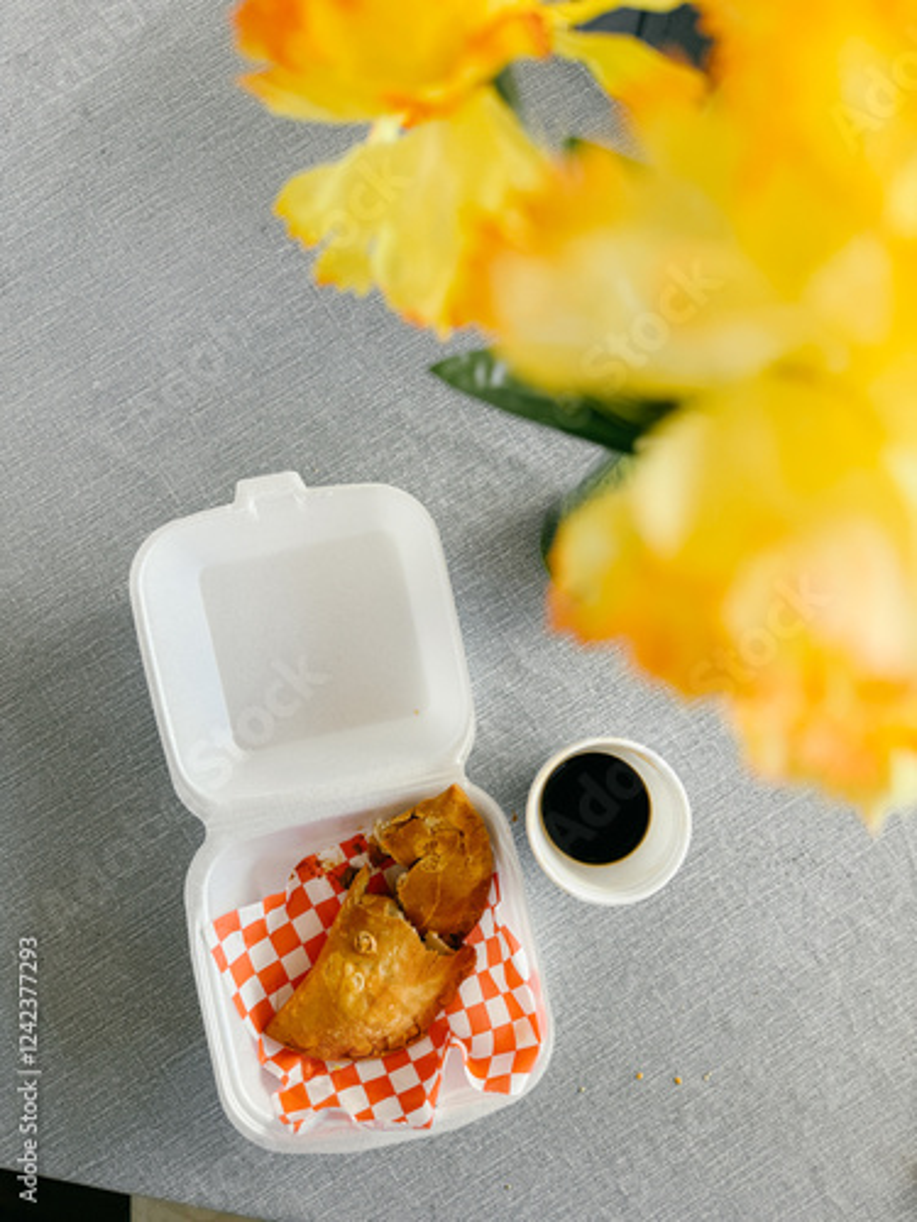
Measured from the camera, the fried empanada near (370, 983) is 0.663 m away.
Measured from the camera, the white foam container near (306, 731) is 0.702 m away.
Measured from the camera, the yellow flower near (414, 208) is 0.399 m away.
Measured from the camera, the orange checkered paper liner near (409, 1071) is 0.679 m away.
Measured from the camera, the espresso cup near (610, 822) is 0.681 m away.
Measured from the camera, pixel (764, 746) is 0.368 m away.
